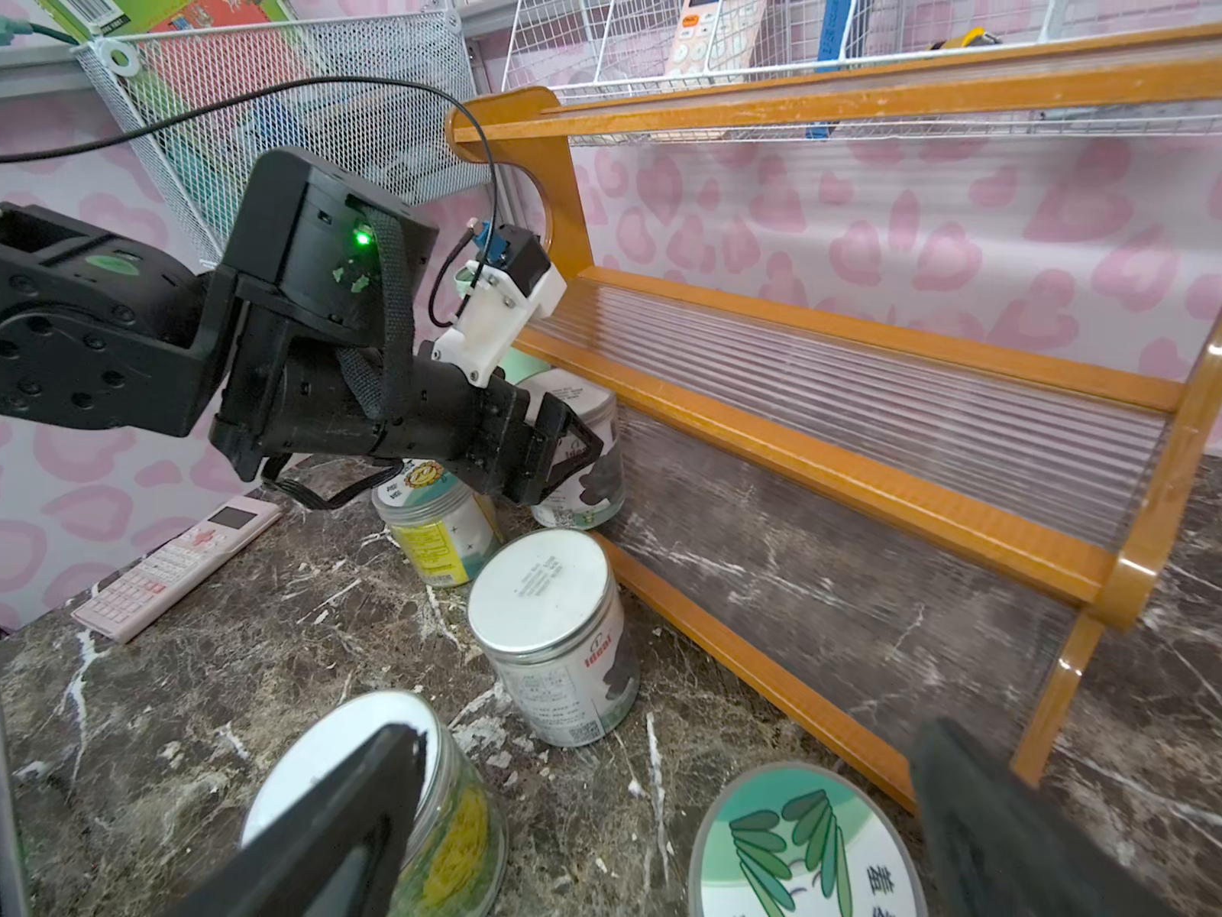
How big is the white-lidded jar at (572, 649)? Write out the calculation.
True size ≈ 12.6 cm
Edges: (510, 544), (616, 724)
Size in pixels = √((616 - 510)² + (724 - 544)²) = 209 px
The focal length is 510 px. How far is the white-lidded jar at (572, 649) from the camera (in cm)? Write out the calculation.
Depth = focal length · true size / size in pixels = 510 · 12.6 / 209 = 30.7 cm
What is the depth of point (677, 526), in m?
0.458
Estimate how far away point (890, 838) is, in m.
0.195
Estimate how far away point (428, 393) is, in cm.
27.6
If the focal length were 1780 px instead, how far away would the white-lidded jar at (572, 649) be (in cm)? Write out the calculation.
Depth = focal length · true size / size in pixels = 1780 · 12.6 / 209 = 107.3 cm
